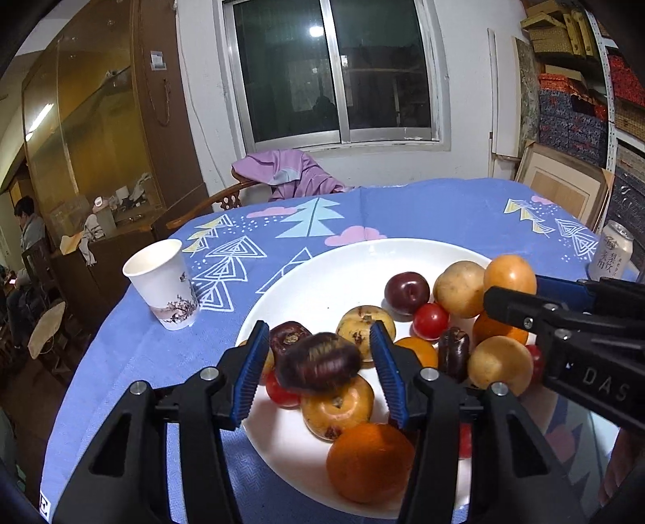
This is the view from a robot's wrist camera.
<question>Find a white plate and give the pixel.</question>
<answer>x=323, y=278</answer>
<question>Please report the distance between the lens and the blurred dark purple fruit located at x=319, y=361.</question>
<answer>11.7 cm from the camera.</answer>
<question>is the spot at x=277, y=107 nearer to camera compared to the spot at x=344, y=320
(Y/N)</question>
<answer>N</answer>
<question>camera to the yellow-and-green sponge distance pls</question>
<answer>I don't see the yellow-and-green sponge anywhere in the frame.</answer>
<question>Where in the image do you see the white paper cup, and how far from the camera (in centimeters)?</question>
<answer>x=163, y=284, 20.8 cm</answer>
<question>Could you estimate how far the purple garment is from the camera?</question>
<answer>That's 95.4 cm.</answer>
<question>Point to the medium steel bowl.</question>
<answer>I don't see a medium steel bowl.</answer>
